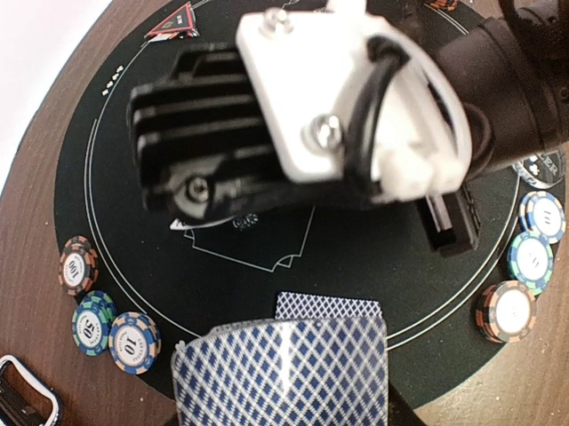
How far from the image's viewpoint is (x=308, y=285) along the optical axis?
181 mm

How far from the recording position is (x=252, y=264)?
0.619 feet

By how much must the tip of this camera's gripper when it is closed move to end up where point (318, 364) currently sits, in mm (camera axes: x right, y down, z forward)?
(4, -22, -34)

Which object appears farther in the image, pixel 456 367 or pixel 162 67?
pixel 162 67

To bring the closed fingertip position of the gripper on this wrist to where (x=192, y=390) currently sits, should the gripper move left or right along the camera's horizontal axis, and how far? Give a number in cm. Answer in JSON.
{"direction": "left", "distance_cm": 2.3}

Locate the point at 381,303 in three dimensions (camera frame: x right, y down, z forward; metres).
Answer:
(0.054, 0.050, 0.172)

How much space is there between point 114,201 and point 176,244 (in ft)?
0.244

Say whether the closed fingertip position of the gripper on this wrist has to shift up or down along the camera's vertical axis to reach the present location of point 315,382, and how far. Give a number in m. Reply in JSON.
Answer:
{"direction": "up", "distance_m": 0.018}

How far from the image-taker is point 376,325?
0.210 feet

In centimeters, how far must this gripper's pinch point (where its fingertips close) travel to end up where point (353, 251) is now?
10.3

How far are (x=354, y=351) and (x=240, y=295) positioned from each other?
13.2cm

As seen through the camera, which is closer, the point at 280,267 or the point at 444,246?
the point at 444,246

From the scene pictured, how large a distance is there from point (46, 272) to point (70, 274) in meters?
0.058

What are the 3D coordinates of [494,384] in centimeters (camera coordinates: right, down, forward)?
(13.6, 10.9, 14.9)

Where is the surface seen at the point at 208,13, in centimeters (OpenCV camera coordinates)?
(-9.3, -23.2, 26.8)

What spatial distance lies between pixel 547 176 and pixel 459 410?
0.185 m

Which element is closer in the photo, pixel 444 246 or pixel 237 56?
pixel 237 56

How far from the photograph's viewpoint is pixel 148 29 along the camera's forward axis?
277mm

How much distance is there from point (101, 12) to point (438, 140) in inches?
20.75

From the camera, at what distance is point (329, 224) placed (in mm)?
190

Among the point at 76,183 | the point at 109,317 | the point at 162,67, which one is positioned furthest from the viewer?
the point at 162,67

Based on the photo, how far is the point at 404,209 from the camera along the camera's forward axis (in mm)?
186

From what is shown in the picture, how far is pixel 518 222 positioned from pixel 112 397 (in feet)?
1.085

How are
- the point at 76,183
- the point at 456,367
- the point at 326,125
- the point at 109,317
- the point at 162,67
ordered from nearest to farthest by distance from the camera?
the point at 326,125 → the point at 456,367 → the point at 109,317 → the point at 76,183 → the point at 162,67

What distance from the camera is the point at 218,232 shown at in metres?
0.196

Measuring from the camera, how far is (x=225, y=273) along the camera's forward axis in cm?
18.9

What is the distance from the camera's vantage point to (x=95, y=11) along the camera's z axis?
320 millimetres
